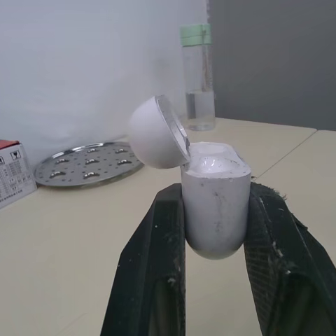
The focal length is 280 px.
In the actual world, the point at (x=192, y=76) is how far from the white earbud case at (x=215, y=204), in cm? 62.8 centimeters
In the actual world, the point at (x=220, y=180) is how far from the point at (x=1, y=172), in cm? 45.3 centimeters
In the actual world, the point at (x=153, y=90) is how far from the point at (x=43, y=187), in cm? 41.3 centimeters
